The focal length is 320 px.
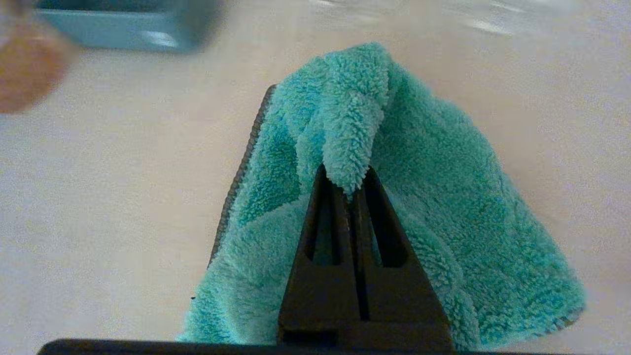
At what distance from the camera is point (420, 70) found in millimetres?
227

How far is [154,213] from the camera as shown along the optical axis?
216mm

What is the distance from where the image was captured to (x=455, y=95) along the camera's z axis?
0.216 metres

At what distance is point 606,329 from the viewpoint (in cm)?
16.1
